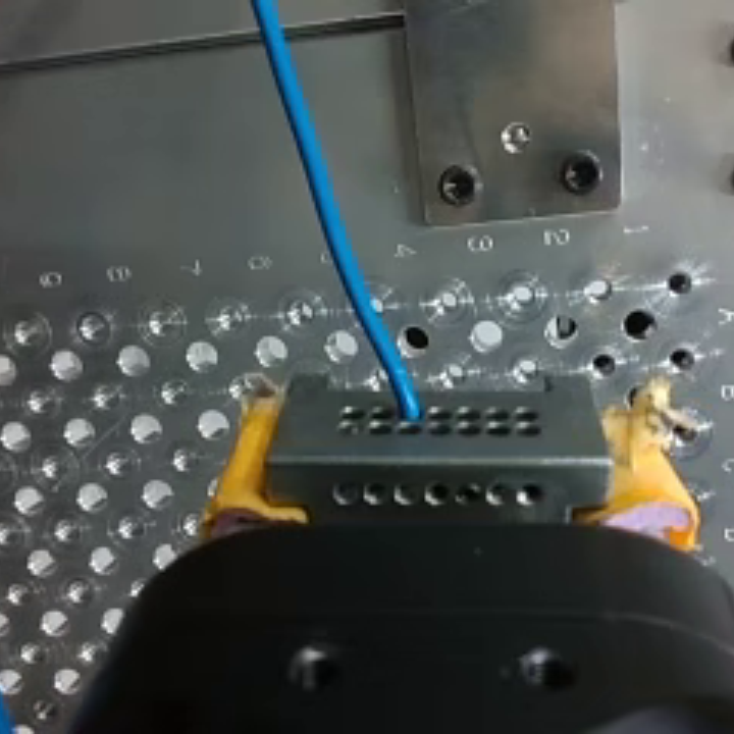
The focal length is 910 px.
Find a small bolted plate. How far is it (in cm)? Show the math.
Position in the image: (512, 56)
Edge pixels: (416, 113), (615, 103)
Span in the image = √((615 − 416)² + (113 − 103)²) = 199 px
True span ≈ 4.9 cm
Distance from the camera = focal length × true span ÷ span in the image = 910 × 4.9 ÷ 199 = 22.4 cm
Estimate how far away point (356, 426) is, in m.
0.12
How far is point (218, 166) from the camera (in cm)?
24.5
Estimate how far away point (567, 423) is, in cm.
12.2
